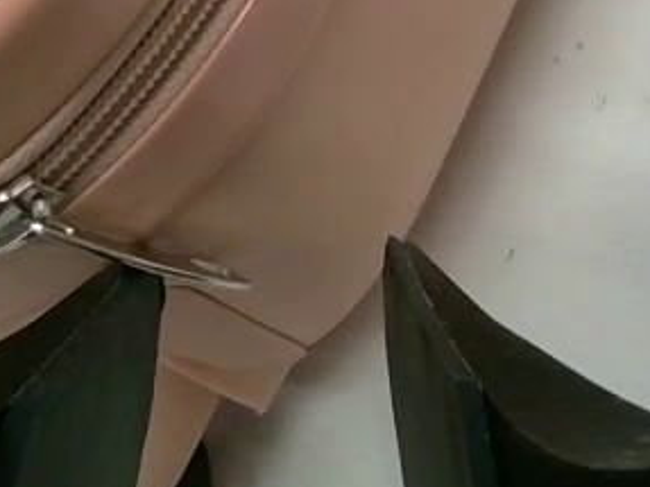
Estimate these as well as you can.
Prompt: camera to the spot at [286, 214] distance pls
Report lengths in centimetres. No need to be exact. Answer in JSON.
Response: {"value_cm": 16}

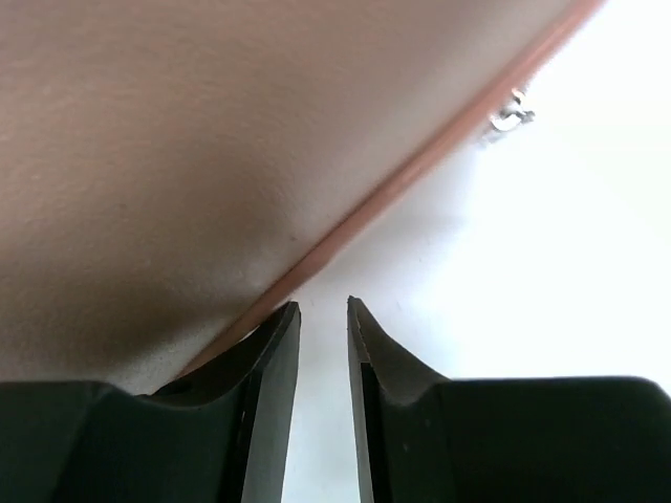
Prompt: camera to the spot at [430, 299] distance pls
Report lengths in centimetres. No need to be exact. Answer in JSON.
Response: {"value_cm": 24}

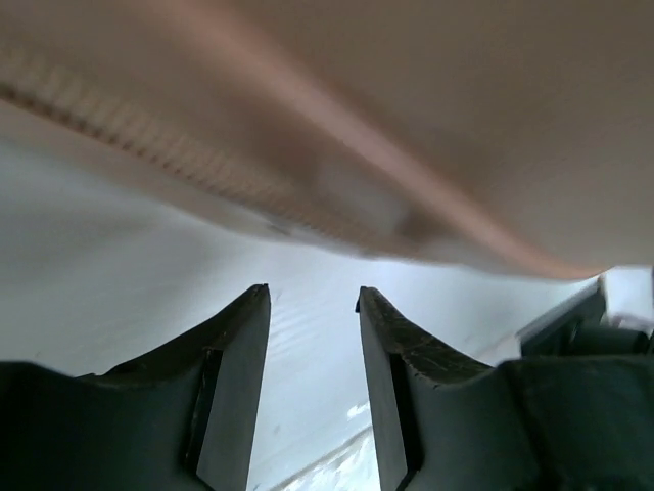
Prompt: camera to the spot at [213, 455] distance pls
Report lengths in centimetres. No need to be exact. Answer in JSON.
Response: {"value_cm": 8}

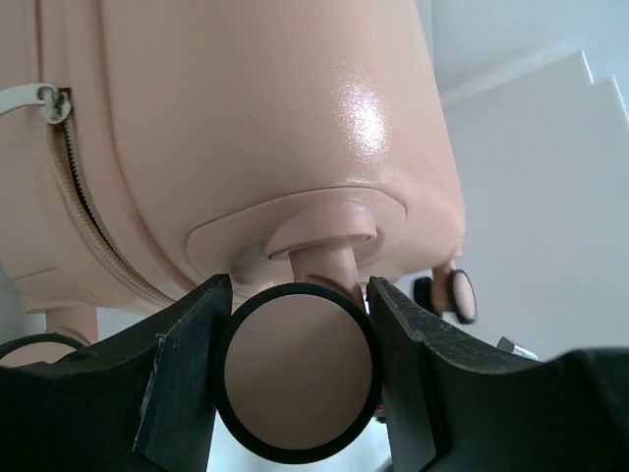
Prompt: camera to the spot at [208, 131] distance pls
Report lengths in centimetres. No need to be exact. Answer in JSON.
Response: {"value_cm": 15}

